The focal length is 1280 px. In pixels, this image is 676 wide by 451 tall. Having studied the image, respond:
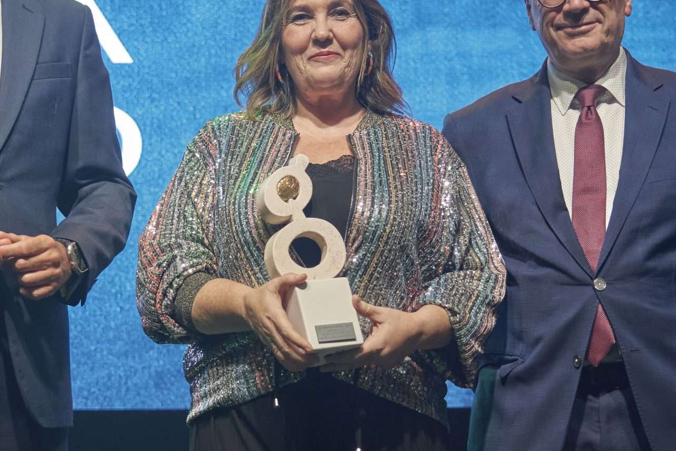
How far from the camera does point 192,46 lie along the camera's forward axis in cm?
343

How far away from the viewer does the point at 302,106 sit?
2271 millimetres

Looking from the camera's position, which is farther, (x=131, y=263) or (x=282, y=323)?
(x=131, y=263)

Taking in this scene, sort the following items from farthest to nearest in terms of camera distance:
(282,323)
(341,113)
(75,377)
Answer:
(75,377) → (341,113) → (282,323)

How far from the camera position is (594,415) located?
228 centimetres

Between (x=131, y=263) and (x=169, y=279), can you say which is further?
(x=131, y=263)

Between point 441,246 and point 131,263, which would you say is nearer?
point 441,246

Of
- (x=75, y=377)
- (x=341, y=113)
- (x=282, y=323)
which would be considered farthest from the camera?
(x=75, y=377)

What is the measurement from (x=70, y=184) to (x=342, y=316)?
0.61 metres

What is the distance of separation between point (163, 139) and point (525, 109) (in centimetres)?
124

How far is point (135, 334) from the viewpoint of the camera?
11.1ft

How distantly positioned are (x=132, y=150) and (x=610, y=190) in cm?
148

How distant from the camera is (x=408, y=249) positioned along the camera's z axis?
2.11 metres

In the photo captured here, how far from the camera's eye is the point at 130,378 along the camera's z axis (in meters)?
3.35

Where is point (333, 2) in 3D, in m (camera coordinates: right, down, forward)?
(-0.01, -0.39, 2.25)

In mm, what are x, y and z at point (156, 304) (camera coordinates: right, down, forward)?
(-292, 128, 2055)

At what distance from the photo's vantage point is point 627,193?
7.67 feet

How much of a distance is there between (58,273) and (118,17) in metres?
1.64

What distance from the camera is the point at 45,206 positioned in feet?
6.82

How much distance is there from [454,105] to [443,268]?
1.35m

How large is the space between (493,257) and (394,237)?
18 cm

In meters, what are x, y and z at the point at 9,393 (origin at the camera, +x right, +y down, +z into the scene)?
(-0.51, 0.26, 1.95)

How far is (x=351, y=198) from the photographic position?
2089 mm
